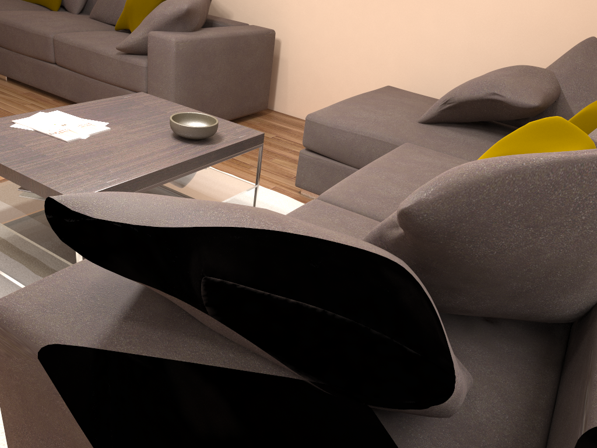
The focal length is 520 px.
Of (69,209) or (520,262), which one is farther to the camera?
(520,262)

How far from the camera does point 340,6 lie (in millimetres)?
4275

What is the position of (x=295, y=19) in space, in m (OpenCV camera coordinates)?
(-0.03, -1.79, 4.53)

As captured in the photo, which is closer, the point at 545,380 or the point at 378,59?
the point at 545,380

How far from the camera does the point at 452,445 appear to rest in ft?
3.38

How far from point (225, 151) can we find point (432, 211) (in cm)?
161

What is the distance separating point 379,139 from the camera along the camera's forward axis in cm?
289

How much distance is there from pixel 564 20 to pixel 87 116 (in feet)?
10.2

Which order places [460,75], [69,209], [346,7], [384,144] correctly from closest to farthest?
1. [69,209]
2. [384,144]
3. [460,75]
4. [346,7]

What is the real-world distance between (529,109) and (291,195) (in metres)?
1.45

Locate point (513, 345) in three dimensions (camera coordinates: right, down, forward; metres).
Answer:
(0.56, 0.32, 1.35)

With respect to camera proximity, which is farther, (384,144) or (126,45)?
(126,45)

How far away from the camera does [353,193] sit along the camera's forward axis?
208 cm

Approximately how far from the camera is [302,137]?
437cm

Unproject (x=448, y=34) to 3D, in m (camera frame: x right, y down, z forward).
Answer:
(1.14, -1.43, 3.91)

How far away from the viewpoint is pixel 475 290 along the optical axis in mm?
1107

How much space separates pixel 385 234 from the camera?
1.14 metres

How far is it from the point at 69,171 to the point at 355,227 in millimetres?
1069

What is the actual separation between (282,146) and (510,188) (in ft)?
10.8

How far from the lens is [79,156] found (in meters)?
2.04

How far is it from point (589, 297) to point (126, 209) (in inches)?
41.1

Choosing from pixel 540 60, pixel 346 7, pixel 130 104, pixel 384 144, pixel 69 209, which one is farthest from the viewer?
pixel 346 7

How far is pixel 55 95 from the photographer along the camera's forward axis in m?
4.47
